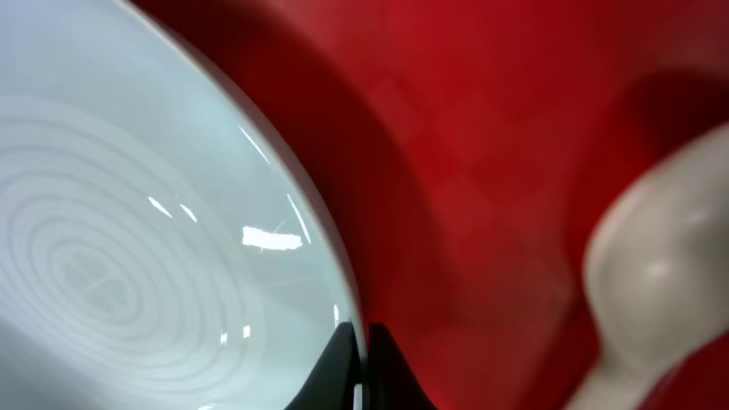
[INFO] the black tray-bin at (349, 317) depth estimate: Black tray-bin not visible
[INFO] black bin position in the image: Not in frame
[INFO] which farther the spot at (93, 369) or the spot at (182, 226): The spot at (93, 369)
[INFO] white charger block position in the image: White charger block not visible
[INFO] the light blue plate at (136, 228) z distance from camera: 4.1 inches
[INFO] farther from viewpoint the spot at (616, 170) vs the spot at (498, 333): The spot at (498, 333)
